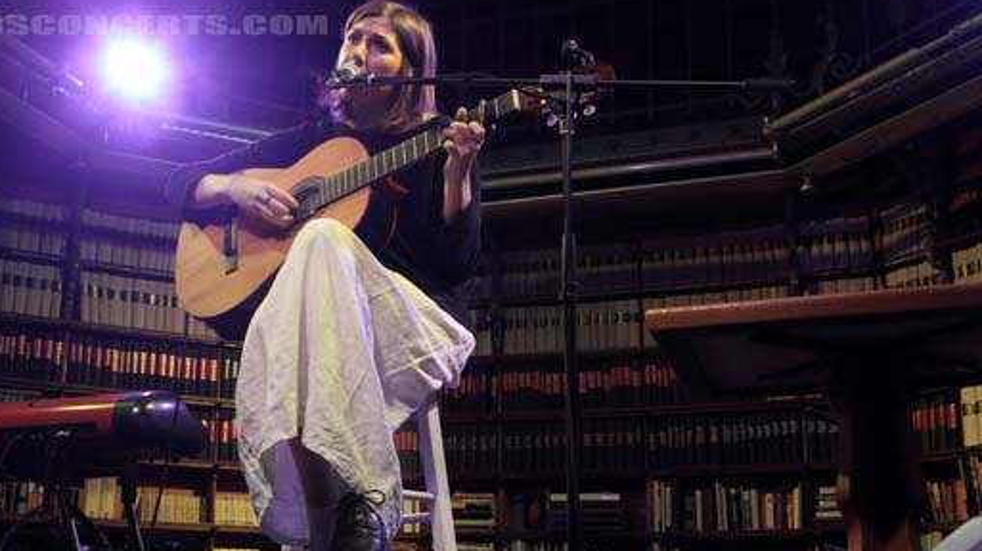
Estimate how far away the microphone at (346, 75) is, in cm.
185.5
